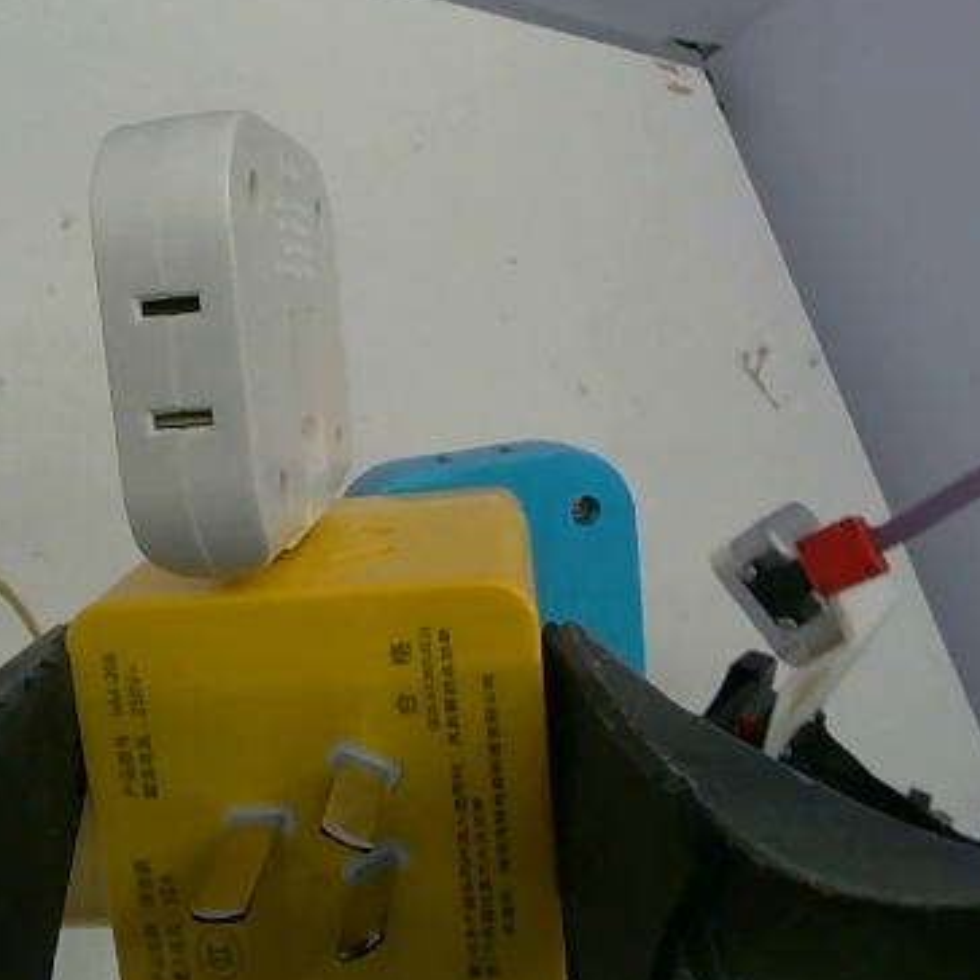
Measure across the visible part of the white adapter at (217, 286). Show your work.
Physical size ≈ 5.3 cm
Endpoints: (198, 113), (249, 573)
Size in pixels = sqrt((249 - 198)^2 + (573 - 113)^2) = 463 px
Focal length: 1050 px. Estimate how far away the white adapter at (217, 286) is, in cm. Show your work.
Depth = focal length * physical size / size in pixels = 1050 * 5.3 / 463 = 12.0 cm
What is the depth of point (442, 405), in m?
0.517
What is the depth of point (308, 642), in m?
0.128
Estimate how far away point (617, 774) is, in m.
0.105
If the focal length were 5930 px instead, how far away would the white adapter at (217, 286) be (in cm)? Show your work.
Depth = focal length * physical size / size in pixels = 5930 * 5.3 / 463 = 67.9 cm
